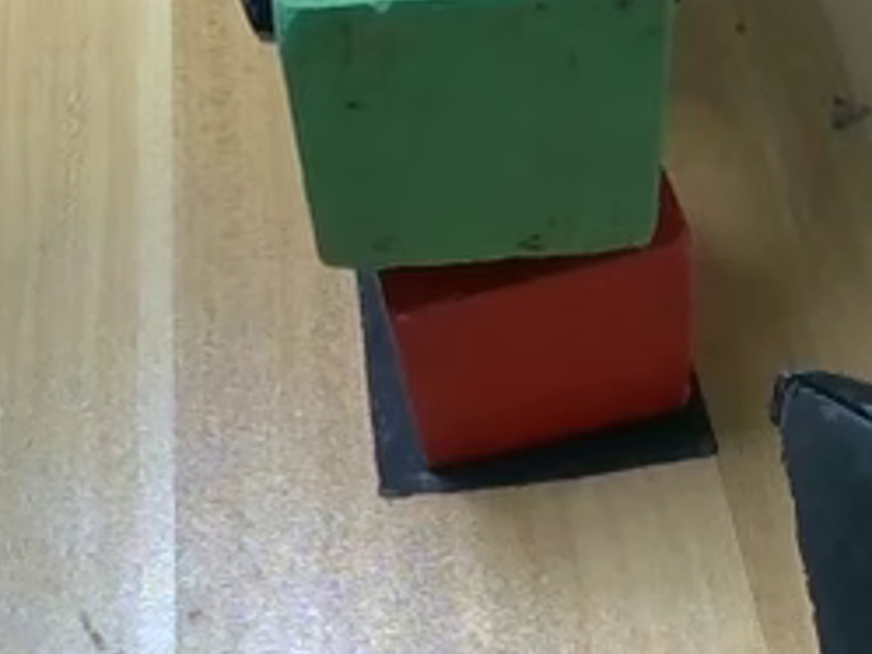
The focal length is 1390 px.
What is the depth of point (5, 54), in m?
0.289
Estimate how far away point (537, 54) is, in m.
0.144
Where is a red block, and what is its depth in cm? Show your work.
Location: (520, 351)
Edges: (405, 369), (692, 291)
Size in the image = √((692 − 405)² + (369 − 291)²) = 297 px
True size ≈ 4.0 cm
Depth = focal length × true size ÷ size in the image = 1390 × 4.0 ÷ 297 = 18.7 cm
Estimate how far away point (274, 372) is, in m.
0.229
